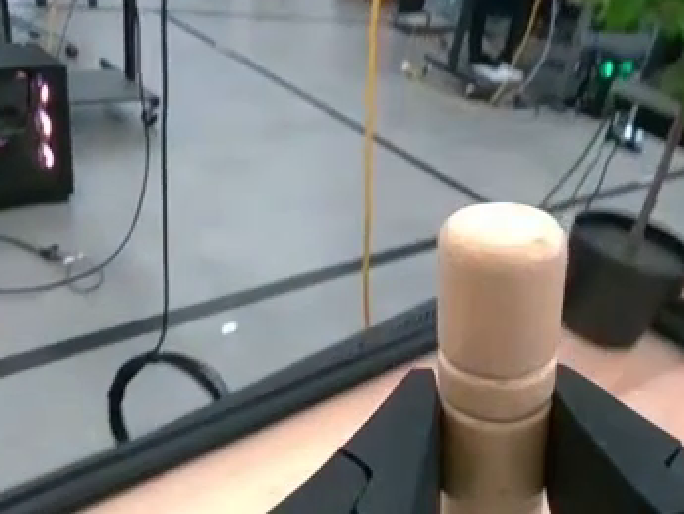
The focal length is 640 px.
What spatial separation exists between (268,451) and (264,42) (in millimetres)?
4896

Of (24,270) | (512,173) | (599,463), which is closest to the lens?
(599,463)

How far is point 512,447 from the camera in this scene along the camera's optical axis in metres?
0.09

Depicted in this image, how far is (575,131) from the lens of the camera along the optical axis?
14.836ft

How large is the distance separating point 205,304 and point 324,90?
8.179ft

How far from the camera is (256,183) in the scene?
2894mm

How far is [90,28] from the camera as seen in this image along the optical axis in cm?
401.0

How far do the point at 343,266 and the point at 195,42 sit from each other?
9.480ft

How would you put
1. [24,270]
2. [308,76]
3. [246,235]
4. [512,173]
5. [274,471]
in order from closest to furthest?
1. [274,471]
2. [24,270]
3. [246,235]
4. [512,173]
5. [308,76]

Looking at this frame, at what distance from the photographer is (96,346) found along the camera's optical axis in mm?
1787

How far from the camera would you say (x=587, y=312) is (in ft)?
1.90

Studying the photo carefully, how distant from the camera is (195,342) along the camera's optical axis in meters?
1.88

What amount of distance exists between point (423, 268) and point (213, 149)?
1225mm

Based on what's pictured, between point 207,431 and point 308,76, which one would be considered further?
point 308,76

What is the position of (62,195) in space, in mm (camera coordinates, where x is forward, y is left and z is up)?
(2475, 1003, 220)

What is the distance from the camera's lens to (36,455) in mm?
1446

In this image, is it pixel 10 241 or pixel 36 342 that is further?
pixel 10 241

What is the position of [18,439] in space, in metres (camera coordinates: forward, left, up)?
(1.480, 0.700, -0.401)

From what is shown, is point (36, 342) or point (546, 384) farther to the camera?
point (36, 342)

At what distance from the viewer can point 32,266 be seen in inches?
81.47

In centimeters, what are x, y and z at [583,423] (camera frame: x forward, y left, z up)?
(7.6, -3.0, -2.1)

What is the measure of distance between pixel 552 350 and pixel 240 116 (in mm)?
3612
